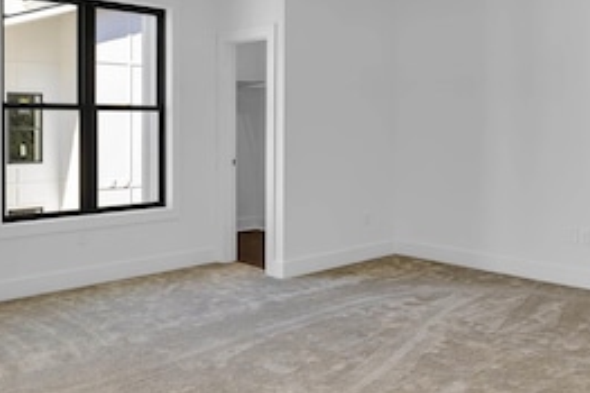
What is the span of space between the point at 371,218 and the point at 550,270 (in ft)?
5.34

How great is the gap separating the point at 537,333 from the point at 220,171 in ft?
10.2

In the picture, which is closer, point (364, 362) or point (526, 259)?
point (364, 362)

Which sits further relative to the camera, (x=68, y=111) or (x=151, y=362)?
(x=68, y=111)

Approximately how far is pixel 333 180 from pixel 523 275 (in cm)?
176

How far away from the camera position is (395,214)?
6748 millimetres

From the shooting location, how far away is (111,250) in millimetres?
5639

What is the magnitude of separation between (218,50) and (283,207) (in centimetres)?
162

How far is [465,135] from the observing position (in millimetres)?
6132

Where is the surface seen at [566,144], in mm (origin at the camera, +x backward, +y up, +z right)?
(-5498, 426, 2147)

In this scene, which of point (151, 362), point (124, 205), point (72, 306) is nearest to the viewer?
point (151, 362)

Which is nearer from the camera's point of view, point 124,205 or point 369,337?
point 369,337

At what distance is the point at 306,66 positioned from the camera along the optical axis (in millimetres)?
5747

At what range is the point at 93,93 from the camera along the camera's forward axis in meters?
5.49

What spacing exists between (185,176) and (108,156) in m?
0.70

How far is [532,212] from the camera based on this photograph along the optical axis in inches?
226

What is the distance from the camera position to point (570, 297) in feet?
17.1

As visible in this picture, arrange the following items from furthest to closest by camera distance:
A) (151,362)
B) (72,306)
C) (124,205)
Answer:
1. (124,205)
2. (72,306)
3. (151,362)

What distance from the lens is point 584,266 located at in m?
5.49

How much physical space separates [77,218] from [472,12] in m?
3.78

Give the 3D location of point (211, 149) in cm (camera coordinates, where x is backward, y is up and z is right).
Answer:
(-626, 45, -77)

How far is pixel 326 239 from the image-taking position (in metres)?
6.11

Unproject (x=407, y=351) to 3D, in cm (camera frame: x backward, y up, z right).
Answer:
(-404, -87, 63)
